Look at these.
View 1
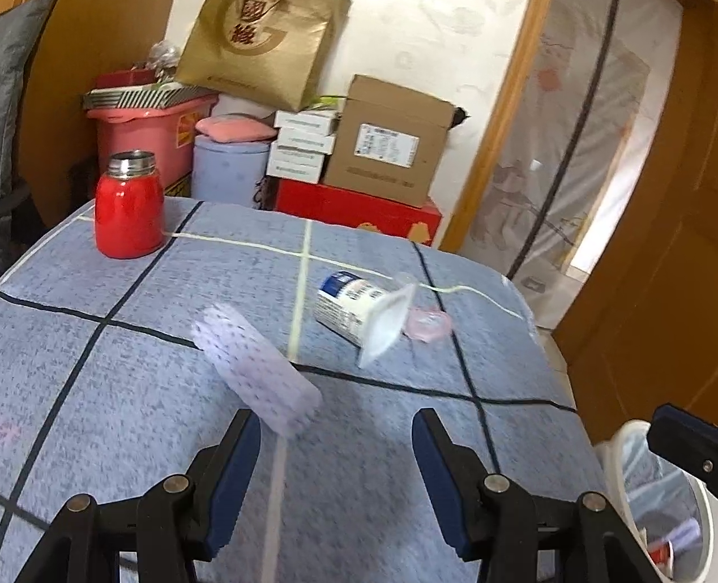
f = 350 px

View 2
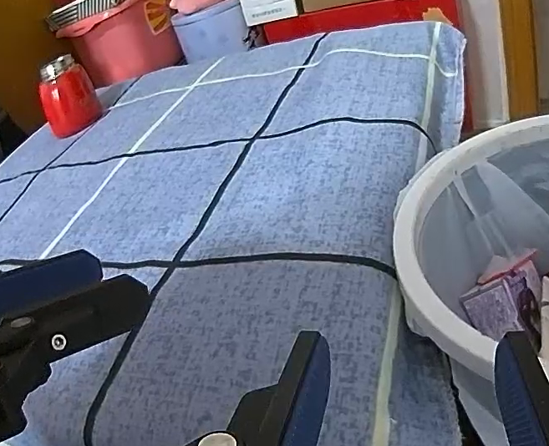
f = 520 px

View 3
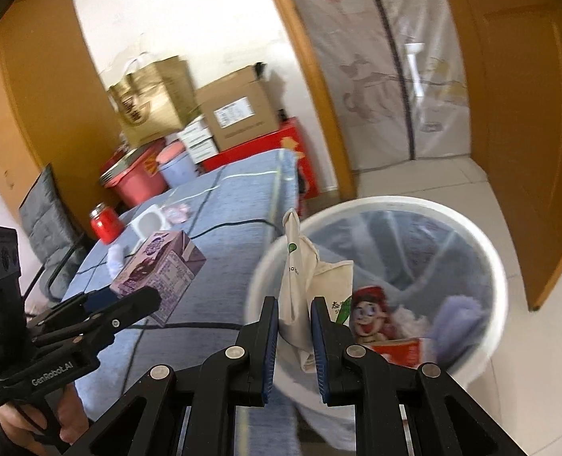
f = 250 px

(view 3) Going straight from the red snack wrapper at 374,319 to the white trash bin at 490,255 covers 16.2 centimeters.
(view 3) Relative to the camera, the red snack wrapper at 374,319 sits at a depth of 27.3 centimeters.
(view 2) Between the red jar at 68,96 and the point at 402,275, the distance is 58.4 centimeters.
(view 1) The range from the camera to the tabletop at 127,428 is 16.5 centimeters.
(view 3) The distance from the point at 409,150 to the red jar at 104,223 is 146.0 centimeters.
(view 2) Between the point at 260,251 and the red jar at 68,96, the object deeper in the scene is the red jar at 68,96.
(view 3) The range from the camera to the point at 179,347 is 21.2 centimeters.
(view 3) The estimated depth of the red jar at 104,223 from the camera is 54.7 centimeters.
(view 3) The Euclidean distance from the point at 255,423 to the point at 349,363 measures 14.7 centimeters.
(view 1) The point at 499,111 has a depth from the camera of 81.0 centimeters.
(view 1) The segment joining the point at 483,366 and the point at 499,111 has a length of 80.1 centimeters.
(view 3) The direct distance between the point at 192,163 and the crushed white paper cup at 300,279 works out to 95.8 centimeters.
